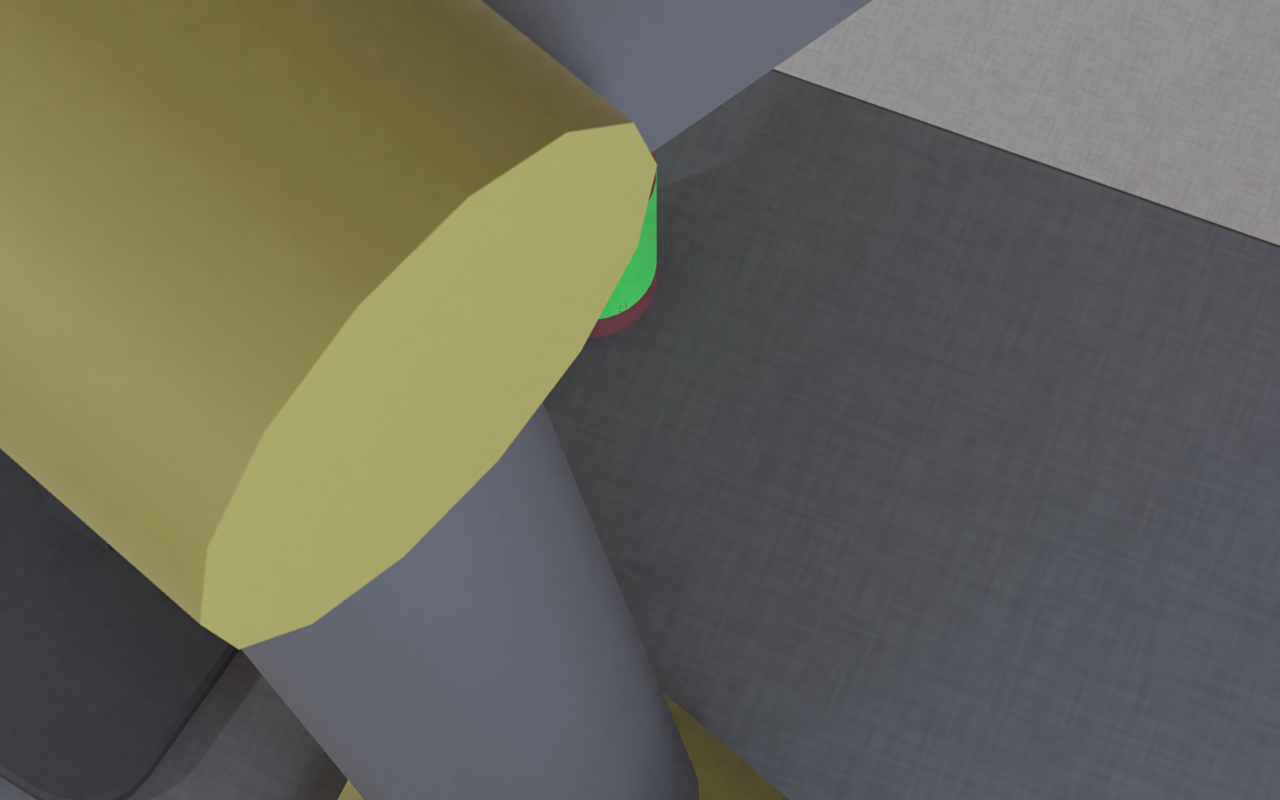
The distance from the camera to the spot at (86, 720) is 132cm.
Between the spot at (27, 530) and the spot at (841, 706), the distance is 28cm.
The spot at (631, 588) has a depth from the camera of 135cm.
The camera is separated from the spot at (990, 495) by 136cm.
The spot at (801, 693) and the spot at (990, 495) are 10cm apart.
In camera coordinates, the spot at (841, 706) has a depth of 133cm.
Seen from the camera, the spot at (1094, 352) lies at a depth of 138cm.
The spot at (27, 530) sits 135cm from the camera.
